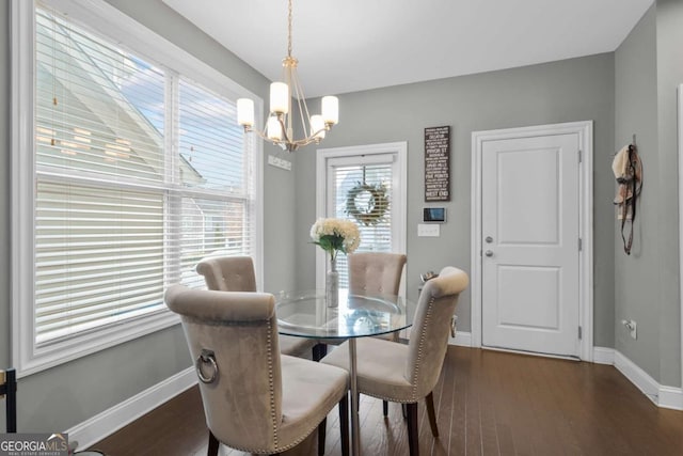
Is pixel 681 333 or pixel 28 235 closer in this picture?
pixel 28 235

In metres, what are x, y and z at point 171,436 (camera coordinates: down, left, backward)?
(1.17, 0.96, -1.89)

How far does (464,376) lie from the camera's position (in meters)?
2.66

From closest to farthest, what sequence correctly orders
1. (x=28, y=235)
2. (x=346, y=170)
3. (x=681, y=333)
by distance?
(x=28, y=235), (x=681, y=333), (x=346, y=170)

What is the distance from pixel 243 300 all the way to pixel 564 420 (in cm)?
215

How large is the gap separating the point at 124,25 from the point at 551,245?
3.62m

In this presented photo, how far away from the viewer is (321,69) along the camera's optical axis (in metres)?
3.20

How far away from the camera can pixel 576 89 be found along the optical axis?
2.96m

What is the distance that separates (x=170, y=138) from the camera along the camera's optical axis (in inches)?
92.2

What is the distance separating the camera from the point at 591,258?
9.57 ft

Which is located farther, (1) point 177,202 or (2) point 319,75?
(2) point 319,75

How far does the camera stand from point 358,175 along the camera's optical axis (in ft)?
12.3

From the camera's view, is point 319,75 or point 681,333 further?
point 319,75

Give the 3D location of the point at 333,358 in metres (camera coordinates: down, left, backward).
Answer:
(0.73, 0.04, -1.89)

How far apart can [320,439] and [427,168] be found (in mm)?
2576

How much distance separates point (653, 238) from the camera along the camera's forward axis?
2303 mm

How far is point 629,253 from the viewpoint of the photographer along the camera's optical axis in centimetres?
261

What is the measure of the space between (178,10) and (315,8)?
96 cm

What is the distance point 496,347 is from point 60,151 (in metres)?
3.62

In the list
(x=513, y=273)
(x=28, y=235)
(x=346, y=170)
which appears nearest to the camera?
(x=28, y=235)

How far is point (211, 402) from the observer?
4.11ft

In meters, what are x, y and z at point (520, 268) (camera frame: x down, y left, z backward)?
(0.38, -1.67, -3.13)

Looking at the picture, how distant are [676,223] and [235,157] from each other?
3.31m
